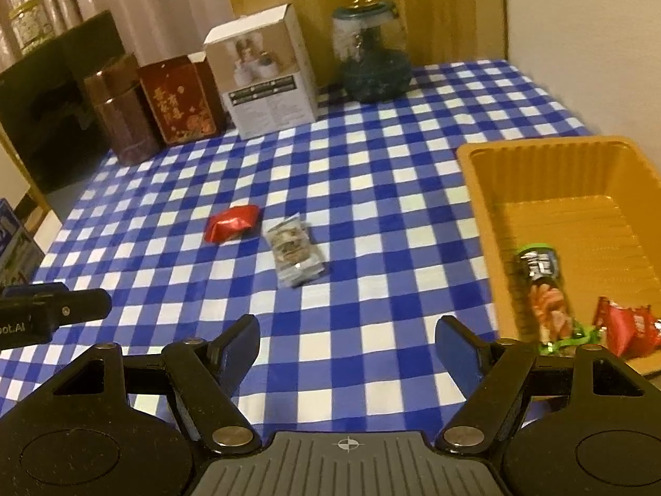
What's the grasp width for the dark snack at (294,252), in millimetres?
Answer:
45 mm
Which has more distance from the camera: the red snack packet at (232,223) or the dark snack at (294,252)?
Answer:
The red snack packet
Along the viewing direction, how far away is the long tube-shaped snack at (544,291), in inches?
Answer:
11.2 in
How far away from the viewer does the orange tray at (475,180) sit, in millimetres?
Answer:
348 mm
